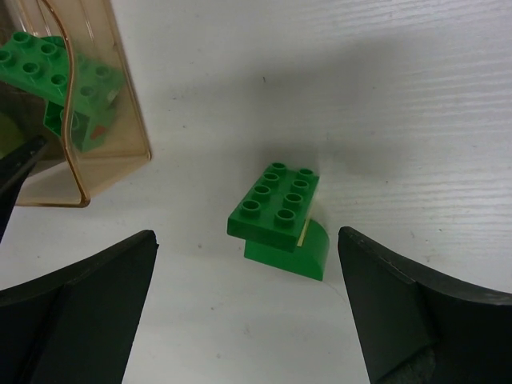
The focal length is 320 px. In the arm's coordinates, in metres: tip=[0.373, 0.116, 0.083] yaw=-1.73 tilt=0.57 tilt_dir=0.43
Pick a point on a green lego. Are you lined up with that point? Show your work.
Green lego: pixel (269, 218)
Going straight down, the gripper lands at: (246, 235)
Offset right in the picture: about 0.011 m
Offset up in the picture: about 0.011 m
Picture right, in the arm's axes = (cos(yaw), sin(yaw)) = (cos(-1.73), sin(-1.73)) = (-0.159, -0.987)
Picture up, in the arm's axes = (-sin(yaw), cos(yaw)) = (0.987, -0.159)
Move = offset right * picture right + offset up * picture up = 0.011 * (-0.159, -0.987) + 0.011 * (0.987, -0.159) = (0.009, -0.013) m
New position = tip + move = (0.373, 0.116) + (0.009, -0.013) = (0.382, 0.103) m
Length of the move = sqrt(0.009^2 + (-0.013)^2) = 0.016 m
Lined up (within 0.02 m)? 0.016 < 0.02, so yes
